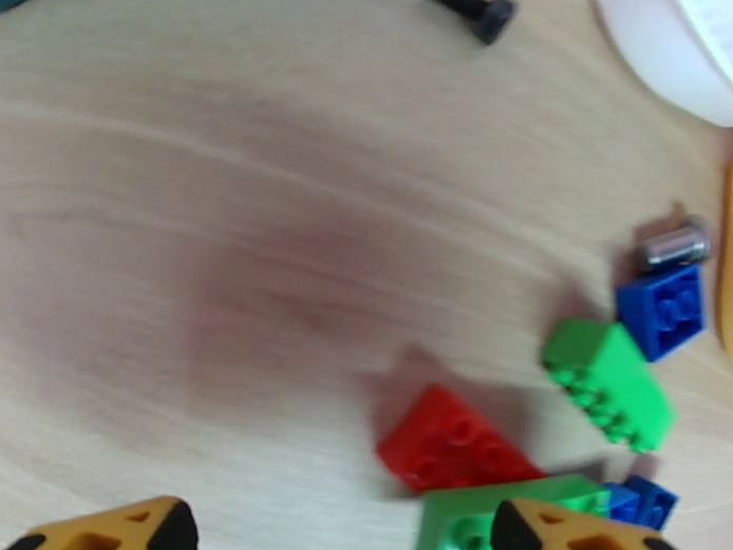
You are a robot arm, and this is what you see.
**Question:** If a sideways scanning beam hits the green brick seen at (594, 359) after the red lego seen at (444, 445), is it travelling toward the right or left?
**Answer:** right

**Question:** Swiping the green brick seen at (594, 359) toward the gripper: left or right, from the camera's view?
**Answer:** left

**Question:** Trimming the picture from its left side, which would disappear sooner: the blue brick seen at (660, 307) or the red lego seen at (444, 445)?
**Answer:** the red lego

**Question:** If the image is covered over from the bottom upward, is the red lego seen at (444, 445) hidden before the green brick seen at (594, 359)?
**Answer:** yes

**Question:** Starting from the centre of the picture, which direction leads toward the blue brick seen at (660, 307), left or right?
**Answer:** right

